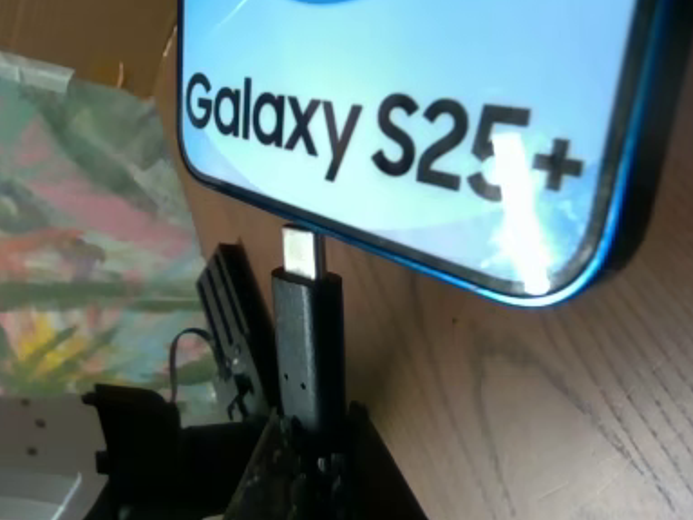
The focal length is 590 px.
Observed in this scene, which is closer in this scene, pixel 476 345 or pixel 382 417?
pixel 476 345

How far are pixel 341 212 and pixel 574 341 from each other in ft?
0.82

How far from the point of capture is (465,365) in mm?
339

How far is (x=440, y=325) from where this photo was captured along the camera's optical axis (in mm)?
356

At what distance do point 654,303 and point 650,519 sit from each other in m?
0.09

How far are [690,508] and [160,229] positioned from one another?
0.90 meters

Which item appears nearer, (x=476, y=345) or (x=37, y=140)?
(x=476, y=345)

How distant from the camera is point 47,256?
0.95 m

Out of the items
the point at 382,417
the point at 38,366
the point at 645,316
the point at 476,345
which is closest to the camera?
the point at 645,316

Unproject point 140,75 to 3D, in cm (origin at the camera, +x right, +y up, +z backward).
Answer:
(-27.8, 24.8, -76.3)

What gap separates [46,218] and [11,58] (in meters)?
0.28

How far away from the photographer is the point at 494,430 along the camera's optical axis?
32.1 cm

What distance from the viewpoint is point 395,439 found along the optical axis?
0.38 metres

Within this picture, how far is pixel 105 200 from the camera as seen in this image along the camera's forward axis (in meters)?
0.91

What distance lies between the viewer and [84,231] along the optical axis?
3.081ft

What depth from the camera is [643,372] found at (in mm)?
266

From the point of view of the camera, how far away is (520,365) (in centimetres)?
31.3

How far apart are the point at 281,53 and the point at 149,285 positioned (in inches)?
42.73

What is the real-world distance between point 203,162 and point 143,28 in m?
0.73

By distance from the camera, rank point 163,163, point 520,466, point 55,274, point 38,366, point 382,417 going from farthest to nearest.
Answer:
point 38,366, point 55,274, point 163,163, point 382,417, point 520,466

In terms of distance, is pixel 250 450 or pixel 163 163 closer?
pixel 250 450

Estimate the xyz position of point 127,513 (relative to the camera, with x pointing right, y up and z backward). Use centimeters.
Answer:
(-12.8, -14.8, -33.5)

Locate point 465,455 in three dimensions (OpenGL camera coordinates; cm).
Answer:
(6.5, -10.8, -33.3)
